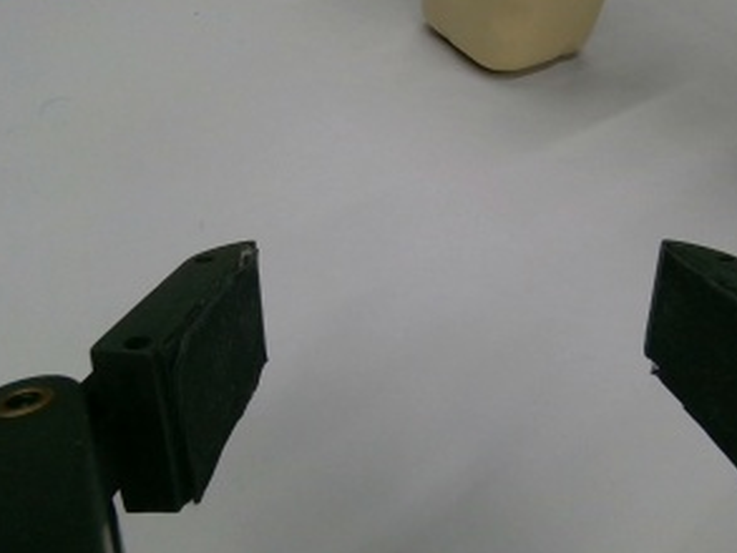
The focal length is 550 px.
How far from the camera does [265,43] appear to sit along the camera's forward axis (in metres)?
0.309

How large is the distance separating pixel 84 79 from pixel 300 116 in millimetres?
108

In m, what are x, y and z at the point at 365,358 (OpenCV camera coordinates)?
(0.000, 0.028, 0.188)

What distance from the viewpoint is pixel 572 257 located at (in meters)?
0.220

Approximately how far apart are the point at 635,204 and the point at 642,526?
0.476 ft

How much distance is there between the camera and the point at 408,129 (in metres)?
0.267

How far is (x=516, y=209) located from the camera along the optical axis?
23.6 cm

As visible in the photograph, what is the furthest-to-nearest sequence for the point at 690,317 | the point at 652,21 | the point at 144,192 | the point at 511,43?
the point at 652,21
the point at 511,43
the point at 144,192
the point at 690,317

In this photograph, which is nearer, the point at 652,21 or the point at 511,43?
the point at 511,43

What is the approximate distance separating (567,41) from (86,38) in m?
0.259

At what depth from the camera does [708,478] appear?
0.537ft

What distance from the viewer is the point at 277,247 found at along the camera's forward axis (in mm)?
217

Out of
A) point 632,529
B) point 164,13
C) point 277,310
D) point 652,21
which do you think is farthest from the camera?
point 652,21

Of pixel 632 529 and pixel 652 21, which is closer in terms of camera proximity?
pixel 632 529

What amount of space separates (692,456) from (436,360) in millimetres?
90

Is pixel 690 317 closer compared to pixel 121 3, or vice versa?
pixel 690 317

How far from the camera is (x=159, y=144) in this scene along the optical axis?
252 mm

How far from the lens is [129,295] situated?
0.658ft

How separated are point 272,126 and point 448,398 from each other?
15.7 cm

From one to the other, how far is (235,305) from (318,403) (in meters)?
0.093

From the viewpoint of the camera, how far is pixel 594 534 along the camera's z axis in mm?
153

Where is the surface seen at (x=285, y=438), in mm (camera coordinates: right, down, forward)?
(-25, 49, 169)

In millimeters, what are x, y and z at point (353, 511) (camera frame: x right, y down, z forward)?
(-4, 67, 156)
